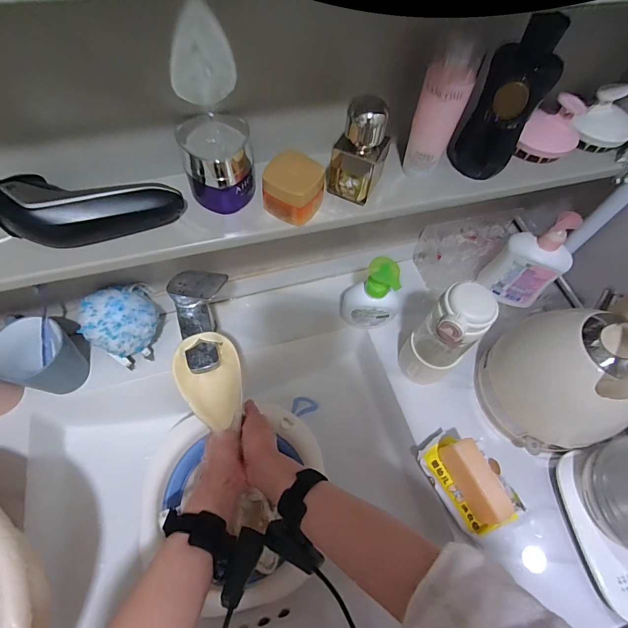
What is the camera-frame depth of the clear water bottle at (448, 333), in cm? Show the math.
Edge pixels: (486, 288), (407, 378)
True size across the view ~ 16.5 cm
Size in the image = sqrt((486 - 407)**2 + (378 - 288)**2) = 120 px
Focal length ~ 380 px
Depth = focal length * true size / size in the image = 380 * 16.5 / 120 = 52.2 cm
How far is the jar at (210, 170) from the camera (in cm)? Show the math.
Edge pixels: (215, 113), (215, 213)
True size across the view ~ 9.8 cm
Size in the image = 213 - 113 = 100 px
Depth = focal length * true size / size in the image = 380 * 9.8 / 100 = 37.2 cm
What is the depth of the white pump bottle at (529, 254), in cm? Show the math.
Edge pixels: (494, 295), (580, 215)
True size across the view ~ 18.2 cm
Size in the image = sqrt((580 - 494)**2 + (295 - 215)**2) = 117 px
Depth = focal length * true size / size in the image = 380 * 18.2 / 117 = 59.1 cm
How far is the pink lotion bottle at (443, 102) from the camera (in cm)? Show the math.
Edge pixels: (467, 28), (418, 175)
True size across the view ~ 15.1 cm
Size in the image = sqrt((467 - 418)**2 + (175 - 28)**2) = 155 px
Depth = focal length * true size / size in the image = 380 * 15.1 / 155 = 37.0 cm
